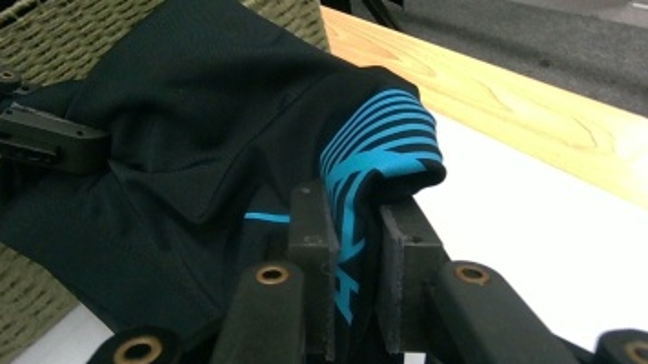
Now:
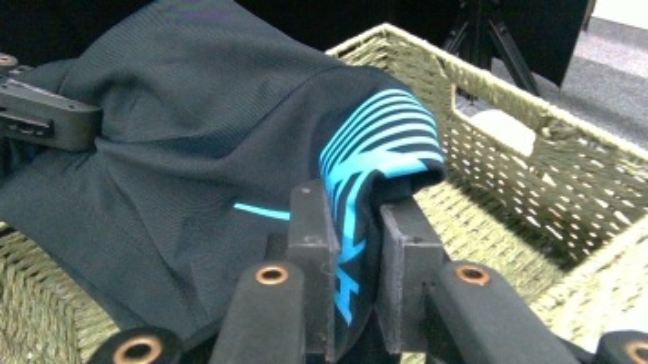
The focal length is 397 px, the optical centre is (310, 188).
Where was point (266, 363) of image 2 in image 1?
on the gripper
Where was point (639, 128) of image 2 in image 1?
[472, 34]
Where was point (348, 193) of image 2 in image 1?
moved
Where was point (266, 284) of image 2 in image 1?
on the gripper
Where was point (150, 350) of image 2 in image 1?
on the gripper
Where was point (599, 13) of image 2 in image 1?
out of view
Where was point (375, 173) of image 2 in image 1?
moved
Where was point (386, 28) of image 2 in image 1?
out of view
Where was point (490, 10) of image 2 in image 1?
out of view
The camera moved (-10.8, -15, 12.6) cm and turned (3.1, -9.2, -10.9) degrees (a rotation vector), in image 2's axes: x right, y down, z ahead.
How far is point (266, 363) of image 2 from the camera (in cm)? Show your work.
In image 1: it moves with the camera, so can't triangulate
Estimated depth: about 5.2 cm
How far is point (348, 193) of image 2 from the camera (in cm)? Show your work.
In image 1: it moved, so can't triangulate
Estimated depth: about 9.0 cm
